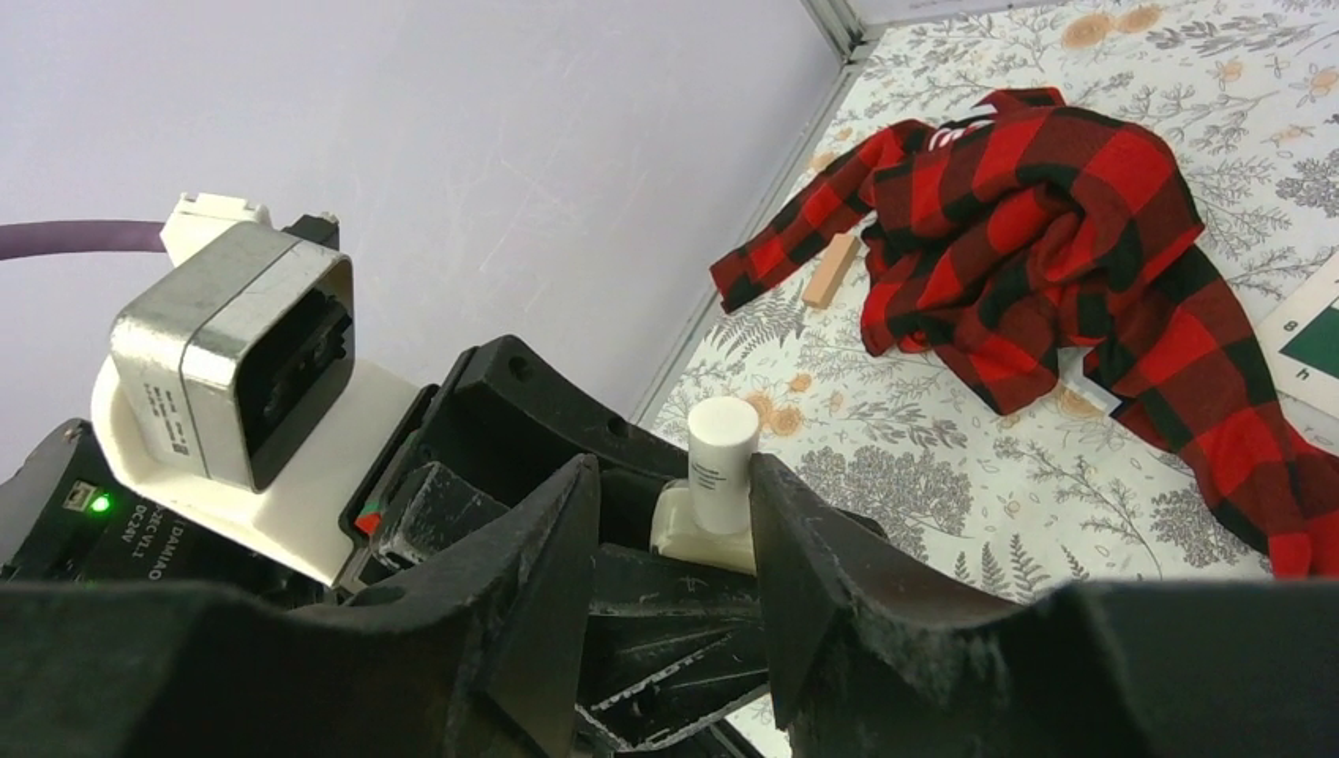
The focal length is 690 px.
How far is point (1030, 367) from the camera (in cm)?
44.1
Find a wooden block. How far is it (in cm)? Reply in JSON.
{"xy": [839, 253], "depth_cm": 65.5}
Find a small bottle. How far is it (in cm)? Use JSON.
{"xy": [700, 521], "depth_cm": 16.6}
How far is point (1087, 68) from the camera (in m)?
0.584
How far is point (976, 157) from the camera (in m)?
0.439
